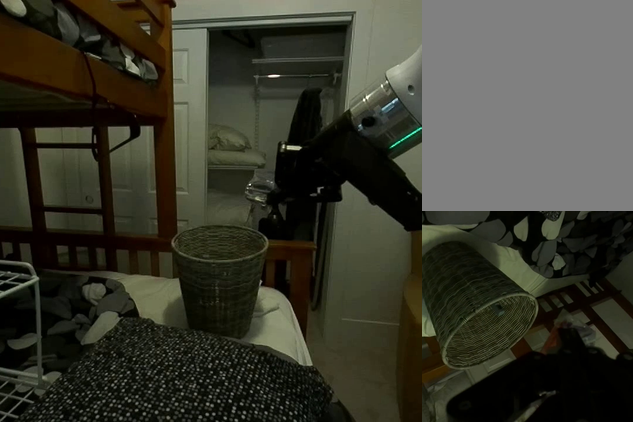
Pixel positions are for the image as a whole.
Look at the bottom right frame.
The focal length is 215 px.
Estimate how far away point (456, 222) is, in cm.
42.6
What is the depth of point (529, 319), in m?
0.618
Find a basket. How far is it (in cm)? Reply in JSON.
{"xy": [460, 278], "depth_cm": 47.4}
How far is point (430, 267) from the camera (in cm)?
51.3
